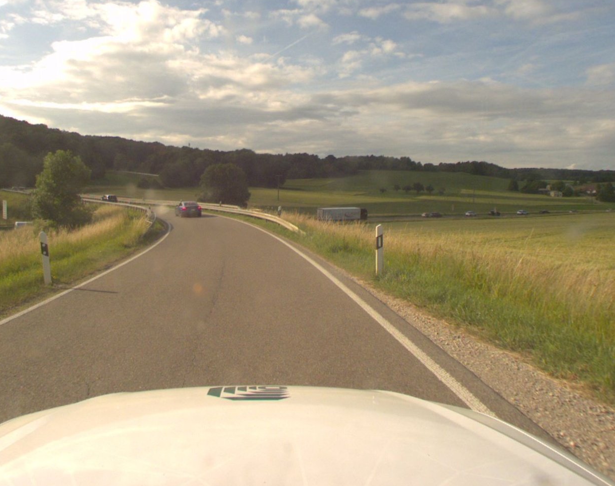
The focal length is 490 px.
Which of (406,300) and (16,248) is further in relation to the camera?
(16,248)

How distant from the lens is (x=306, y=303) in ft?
24.1

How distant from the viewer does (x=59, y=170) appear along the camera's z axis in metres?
40.8

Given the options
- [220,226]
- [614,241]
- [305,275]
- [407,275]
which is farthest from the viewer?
[614,241]

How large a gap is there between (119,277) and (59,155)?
37566mm

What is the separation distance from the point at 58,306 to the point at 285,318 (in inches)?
147

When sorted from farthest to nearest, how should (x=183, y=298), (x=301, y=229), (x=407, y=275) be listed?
(x=301, y=229)
(x=407, y=275)
(x=183, y=298)

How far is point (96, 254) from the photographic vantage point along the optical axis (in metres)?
13.7

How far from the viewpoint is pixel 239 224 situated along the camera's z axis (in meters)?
30.1

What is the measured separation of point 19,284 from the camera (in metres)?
8.59

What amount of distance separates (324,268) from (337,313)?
434cm

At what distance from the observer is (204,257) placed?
1372 cm

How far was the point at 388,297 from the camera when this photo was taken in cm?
794

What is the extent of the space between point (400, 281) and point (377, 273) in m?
0.63

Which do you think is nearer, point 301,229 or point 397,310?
point 397,310

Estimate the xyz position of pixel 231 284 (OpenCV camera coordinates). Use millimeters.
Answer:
(-1466, 745, 9071)

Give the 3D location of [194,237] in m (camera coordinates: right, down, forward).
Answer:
(-5.12, -0.22, 21.22)

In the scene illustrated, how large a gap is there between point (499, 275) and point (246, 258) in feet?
20.2

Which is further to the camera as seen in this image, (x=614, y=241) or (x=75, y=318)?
(x=614, y=241)

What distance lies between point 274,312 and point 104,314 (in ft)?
7.95

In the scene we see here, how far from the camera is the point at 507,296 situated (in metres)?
8.53

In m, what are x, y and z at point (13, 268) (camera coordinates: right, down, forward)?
(-7.14, 0.64, 11.05)

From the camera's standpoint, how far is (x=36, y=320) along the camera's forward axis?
6298 millimetres
